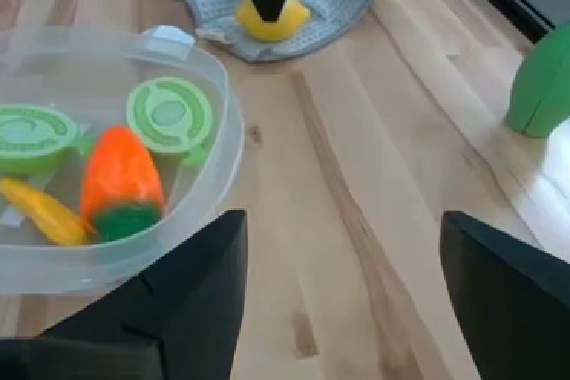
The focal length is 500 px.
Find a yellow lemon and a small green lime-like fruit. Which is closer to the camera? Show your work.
Yellow lemon: pixel (270, 32), depth ≈ 40.6 cm
Small green lime-like fruit: pixel (120, 222), depth ≈ 22.6 cm
Depths: 22.6 < 40.6
Closer to the camera: small green lime-like fruit
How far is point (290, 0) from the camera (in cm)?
41.1
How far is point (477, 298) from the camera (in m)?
0.090
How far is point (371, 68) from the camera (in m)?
0.415
